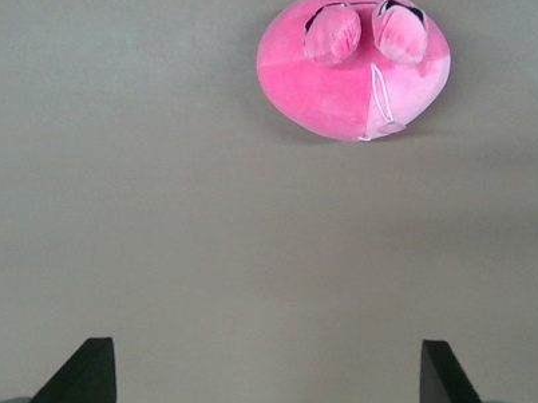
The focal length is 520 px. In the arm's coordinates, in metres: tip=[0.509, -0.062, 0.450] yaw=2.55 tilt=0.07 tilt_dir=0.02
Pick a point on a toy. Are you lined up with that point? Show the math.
Toy: at (352, 64)
Spot straight below the gripper: (314, 178)
Offset right in the image ≈ 0.040 m
Offset up in the image ≈ 0.120 m
Image right, in the arm's axes = (cos(yaw), sin(yaw)) = (cos(2.55), sin(2.55)) = (-0.830, 0.558)
Image up, in the arm's axes = (-sin(yaw), cos(yaw)) = (-0.558, -0.830)
Move = offset right * image right + offset up * image up = 0.040 * (-0.830, 0.558) + 0.120 * (-0.558, -0.830) = (-0.100, -0.077) m
New position = tip + move = (0.509, -0.062) + (-0.100, -0.077) = (0.409, -0.139) m
Length of the move = sqrt((-0.100)^2 + (-0.077)^2) = 0.126 m
Lined up (within 0.02 m)? 0.126 >= 0.02, so no
